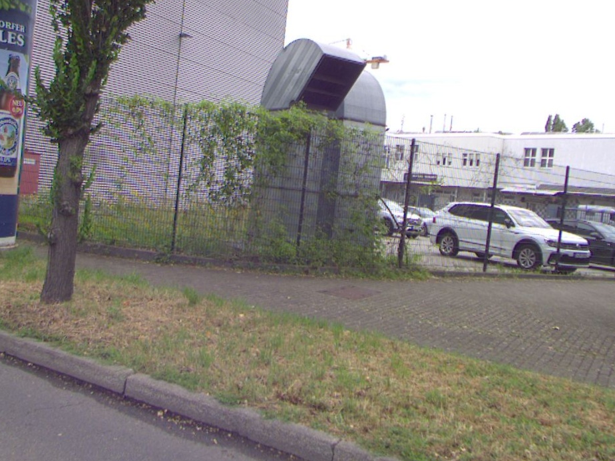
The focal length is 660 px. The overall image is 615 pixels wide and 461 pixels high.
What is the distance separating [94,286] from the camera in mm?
7632

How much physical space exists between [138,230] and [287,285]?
3432mm

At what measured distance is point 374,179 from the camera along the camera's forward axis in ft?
42.0

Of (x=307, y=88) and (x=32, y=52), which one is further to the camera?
(x=307, y=88)

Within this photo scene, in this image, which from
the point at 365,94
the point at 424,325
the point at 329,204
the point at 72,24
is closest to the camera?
the point at 72,24

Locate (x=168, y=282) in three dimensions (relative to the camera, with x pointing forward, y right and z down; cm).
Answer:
(962, -208, 74)

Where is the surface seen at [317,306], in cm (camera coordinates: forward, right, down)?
(907, 13, 100)

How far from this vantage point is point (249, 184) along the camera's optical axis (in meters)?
11.5

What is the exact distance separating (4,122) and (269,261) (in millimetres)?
5205

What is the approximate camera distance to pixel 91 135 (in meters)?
6.42

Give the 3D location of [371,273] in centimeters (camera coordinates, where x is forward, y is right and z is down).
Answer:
(1275, 120, 78)

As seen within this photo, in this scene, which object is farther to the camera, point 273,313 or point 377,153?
point 377,153

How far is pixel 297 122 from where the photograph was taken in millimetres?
11618

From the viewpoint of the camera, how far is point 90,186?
660cm

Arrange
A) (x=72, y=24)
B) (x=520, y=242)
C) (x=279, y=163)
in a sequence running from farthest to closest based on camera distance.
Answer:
1. (x=520, y=242)
2. (x=279, y=163)
3. (x=72, y=24)

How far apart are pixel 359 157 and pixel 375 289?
2.36 m

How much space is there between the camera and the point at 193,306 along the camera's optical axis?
730 cm

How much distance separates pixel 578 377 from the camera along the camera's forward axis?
678cm

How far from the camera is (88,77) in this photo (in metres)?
6.18

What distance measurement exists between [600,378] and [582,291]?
8.19m

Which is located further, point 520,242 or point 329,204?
point 520,242

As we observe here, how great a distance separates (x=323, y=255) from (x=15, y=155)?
5.81 meters

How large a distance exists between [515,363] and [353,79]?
7.16 meters
